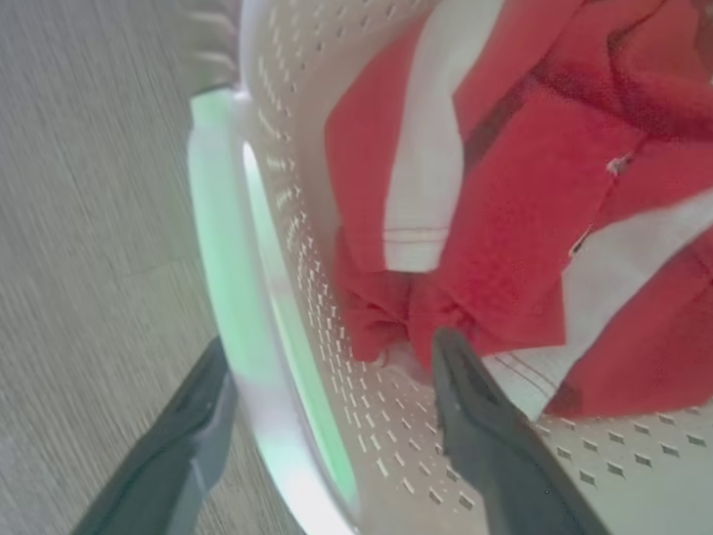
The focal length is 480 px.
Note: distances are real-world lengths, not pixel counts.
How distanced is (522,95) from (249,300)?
153mm

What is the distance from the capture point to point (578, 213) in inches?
7.06

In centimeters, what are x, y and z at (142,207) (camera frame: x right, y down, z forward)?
(-10.6, -2.9, 23.4)

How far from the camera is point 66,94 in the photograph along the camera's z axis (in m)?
0.221

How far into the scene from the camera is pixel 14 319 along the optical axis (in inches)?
9.26

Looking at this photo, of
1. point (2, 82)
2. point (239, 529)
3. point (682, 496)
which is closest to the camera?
point (682, 496)

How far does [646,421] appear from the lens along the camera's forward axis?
0.206 meters

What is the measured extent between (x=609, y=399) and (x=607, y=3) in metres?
0.162

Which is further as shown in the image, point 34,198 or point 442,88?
point 34,198

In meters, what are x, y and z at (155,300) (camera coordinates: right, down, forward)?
(-0.104, 0.017, 0.244)

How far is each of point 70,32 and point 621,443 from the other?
11.97 inches

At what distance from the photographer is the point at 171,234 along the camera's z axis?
23.9 cm

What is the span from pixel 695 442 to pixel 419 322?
126mm

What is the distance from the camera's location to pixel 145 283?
24.2 cm

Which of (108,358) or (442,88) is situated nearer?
(442,88)

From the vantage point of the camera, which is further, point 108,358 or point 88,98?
point 108,358

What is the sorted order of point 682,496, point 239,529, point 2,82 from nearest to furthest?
point 682,496 < point 2,82 < point 239,529

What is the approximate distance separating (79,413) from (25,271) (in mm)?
80

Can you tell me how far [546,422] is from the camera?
0.208 metres

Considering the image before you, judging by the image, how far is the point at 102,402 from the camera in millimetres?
250

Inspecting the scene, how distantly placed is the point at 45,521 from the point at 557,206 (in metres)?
0.312

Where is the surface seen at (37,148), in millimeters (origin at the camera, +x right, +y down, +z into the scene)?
(-150, -56, 222)

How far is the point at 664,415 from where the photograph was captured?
0.207m
